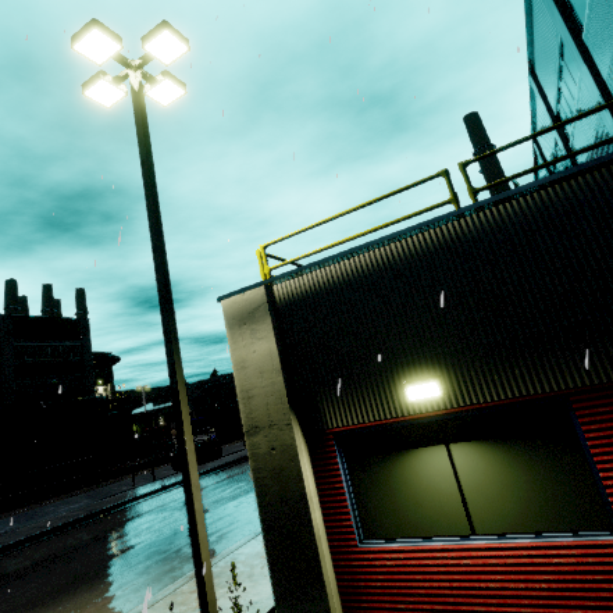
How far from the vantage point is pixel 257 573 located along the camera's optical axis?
357 inches

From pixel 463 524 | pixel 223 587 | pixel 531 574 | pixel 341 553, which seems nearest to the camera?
pixel 531 574

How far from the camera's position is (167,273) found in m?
7.49

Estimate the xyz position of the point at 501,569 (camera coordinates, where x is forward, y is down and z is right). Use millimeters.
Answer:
(5908, 3068, 2265)

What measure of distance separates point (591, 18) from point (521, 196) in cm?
932

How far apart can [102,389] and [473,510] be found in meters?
65.5

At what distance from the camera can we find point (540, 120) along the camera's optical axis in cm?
2431

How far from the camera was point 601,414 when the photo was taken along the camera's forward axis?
5.54 meters

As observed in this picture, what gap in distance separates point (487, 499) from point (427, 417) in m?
1.15

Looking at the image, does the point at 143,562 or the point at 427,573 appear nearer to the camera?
the point at 427,573

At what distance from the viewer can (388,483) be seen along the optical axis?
21.9 feet

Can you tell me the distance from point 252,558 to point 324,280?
6.59m

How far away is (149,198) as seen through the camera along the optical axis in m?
7.66

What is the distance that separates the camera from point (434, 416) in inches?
249

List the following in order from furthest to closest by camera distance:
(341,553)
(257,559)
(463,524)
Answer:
(257,559) > (341,553) > (463,524)

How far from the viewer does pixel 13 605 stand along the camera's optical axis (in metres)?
10.8

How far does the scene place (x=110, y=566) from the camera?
40.7 feet

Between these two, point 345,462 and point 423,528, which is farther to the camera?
point 345,462

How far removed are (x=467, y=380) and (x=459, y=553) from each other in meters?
2.13

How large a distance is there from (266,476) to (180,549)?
7455 mm

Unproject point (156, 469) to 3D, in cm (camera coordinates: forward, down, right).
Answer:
(3591, 1265, -1217)

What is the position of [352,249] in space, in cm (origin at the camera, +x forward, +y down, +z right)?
(669, -90, 65)

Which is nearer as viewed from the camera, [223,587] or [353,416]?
[353,416]
